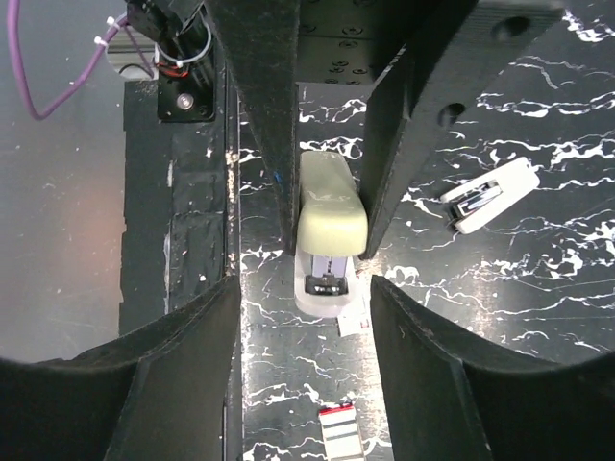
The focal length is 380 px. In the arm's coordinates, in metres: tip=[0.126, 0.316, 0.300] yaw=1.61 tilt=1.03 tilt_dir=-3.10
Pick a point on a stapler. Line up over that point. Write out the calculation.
Stapler: pixel (332, 228)
Where the gripper would land: (304, 286)
Error right in the image ≈ 0.011 m
Error up in the image ≈ 0.022 m
Image right, in the arm's axes = (cos(yaw), sin(yaw)) = (cos(1.61), sin(1.61)) = (-0.039, 0.999)
Image up, in the arm's axes = (-sin(yaw), cos(yaw)) = (-0.999, -0.039)
Move = error right × image right + error up × image up = 0.011 × (-0.039, 0.999) + 0.022 × (-0.999, -0.039) = (-0.022, 0.010) m
Goal = tip + move = (0.126, 0.316) + (-0.022, 0.010) = (0.104, 0.326) m
Length of the move = √((-0.022)² + 0.010²) = 0.024 m
Already lined up (within 0.02 m)? 0.024 ≥ 0.02, so no
